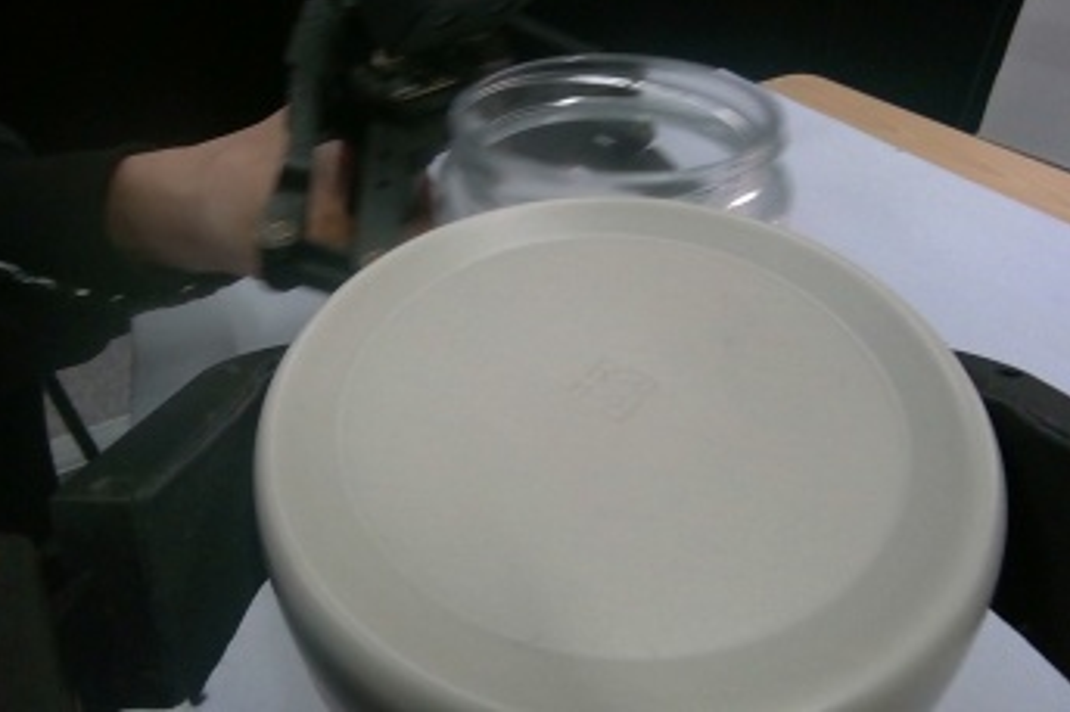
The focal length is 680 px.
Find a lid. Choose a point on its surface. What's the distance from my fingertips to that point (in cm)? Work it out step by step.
Where the fingertips would meet: pixel (593, 377), depth ≈ 11.2 cm
Lid: pixel (629, 446), depth ≈ 7.1 cm
Forward = object depth − fingertip depth = 7.1 − 11.2 = -4.1 cm
Right of the fingertips ≈ 0.1 cm
Down from the fingertips ≈ 0.5 cm
Distance = √(forward² + right² + down²) = √((-4.1)² + 0.1² + 0.5²) = 4.1 cm
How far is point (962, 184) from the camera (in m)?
0.432
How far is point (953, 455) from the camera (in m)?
0.068
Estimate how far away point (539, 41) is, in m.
0.213
